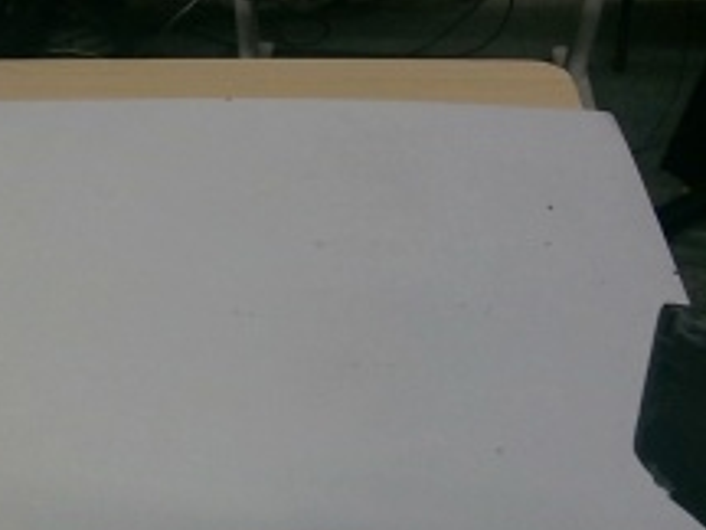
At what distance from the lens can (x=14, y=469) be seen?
217mm

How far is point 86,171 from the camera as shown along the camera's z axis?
13.55 inches

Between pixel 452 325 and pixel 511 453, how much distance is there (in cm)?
5.5

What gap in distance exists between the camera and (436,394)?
0.250 meters

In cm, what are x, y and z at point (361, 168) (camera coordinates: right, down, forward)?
(0.3, -4.6, 34.7)

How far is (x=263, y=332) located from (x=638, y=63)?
5.615 feet

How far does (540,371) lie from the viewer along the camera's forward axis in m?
0.259

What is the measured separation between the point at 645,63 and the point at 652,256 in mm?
1619

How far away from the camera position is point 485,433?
23.9 centimetres

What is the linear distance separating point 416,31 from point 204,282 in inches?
68.92

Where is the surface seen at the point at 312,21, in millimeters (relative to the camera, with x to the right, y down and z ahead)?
(-118, -668, 1976)

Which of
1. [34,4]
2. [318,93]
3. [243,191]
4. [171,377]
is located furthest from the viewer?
[34,4]

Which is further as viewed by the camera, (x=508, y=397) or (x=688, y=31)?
(x=688, y=31)

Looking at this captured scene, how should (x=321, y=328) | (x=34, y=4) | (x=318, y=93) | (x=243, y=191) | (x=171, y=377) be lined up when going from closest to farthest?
(x=171, y=377)
(x=321, y=328)
(x=243, y=191)
(x=318, y=93)
(x=34, y=4)

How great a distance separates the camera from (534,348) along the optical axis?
10.49 inches

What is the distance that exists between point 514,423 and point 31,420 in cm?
16.3

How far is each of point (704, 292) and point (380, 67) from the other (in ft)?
3.085

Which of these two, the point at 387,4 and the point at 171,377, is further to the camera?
the point at 387,4

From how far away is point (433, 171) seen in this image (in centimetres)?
34.6

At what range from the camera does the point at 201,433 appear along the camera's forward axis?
232 millimetres

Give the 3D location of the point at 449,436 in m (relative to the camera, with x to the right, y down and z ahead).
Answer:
(0.030, 0.056, 0.237)

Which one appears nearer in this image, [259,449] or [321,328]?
[259,449]

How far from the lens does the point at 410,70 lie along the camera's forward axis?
0.468 meters
